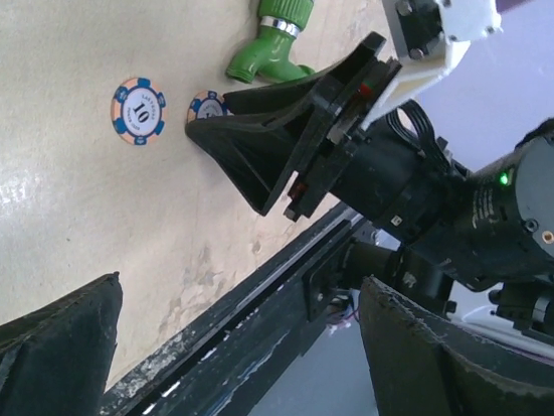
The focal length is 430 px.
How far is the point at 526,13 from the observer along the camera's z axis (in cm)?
60.8

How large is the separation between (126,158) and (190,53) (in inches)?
3.31

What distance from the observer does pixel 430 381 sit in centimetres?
8.6

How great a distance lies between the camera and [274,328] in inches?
18.10

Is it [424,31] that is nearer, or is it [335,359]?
[424,31]

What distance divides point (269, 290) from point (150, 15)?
0.931 ft

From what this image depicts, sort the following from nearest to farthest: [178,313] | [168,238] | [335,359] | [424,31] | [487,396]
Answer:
[487,396] < [424,31] < [168,238] < [178,313] < [335,359]

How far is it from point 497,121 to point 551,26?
0.14 meters

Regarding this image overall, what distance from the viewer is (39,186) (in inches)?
8.56

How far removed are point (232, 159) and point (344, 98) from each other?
3.86 inches

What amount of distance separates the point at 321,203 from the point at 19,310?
0.35m

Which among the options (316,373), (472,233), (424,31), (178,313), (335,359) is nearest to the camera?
(424,31)

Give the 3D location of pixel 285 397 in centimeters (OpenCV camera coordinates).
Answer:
(0.9, 22.7, 51.6)

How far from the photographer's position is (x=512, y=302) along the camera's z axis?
9.74 inches

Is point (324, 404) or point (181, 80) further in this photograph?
point (324, 404)

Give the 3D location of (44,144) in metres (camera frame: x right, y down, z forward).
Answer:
(-0.118, -0.032, 0.215)

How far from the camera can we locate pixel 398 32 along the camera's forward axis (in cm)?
18.7

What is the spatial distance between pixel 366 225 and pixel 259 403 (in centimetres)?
28.3

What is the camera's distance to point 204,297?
35.5cm

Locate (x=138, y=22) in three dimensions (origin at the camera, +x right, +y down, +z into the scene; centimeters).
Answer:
(-8.0, -10.7, 24.7)

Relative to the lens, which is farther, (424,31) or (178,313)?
(178,313)

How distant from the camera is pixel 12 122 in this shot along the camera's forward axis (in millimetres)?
200

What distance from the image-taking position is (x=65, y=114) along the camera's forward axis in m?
0.22
